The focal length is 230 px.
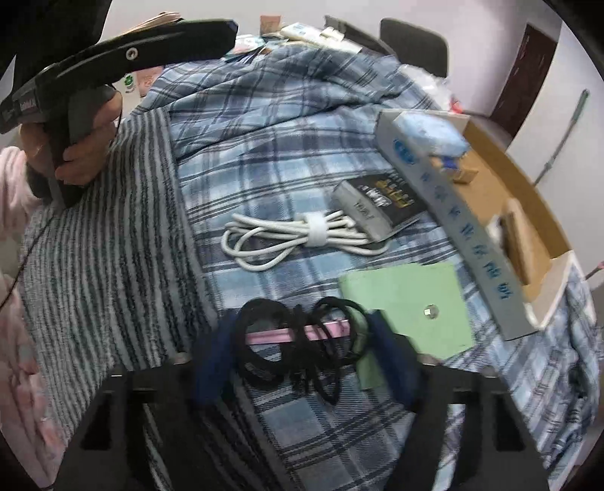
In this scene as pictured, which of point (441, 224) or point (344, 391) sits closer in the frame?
point (344, 391)

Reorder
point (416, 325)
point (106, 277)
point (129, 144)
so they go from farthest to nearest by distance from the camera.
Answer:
1. point (129, 144)
2. point (416, 325)
3. point (106, 277)

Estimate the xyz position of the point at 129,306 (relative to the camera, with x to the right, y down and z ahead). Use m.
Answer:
(-0.093, 0.029, 0.099)

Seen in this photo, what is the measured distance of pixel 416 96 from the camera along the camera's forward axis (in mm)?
256

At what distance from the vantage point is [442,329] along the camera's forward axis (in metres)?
0.132

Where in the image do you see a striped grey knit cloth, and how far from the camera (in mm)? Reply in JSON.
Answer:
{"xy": [102, 241], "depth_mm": 112}

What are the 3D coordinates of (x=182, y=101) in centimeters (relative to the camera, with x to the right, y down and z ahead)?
(-15.7, -20.1, 23.0)

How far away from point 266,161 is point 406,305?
0.534 ft

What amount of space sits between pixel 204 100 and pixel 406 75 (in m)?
0.307

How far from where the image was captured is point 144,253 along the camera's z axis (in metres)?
0.112

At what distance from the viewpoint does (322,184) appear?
19.0cm

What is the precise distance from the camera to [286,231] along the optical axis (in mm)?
149

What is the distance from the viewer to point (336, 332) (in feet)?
0.409

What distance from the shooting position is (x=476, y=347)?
12.6 centimetres

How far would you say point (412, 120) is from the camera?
0.584ft

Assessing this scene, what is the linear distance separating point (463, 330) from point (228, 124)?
296 millimetres

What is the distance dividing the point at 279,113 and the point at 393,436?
1.030 ft

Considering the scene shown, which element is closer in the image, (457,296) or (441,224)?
(457,296)

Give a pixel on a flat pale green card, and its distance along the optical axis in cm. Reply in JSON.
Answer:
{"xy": [411, 302], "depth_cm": 13.8}
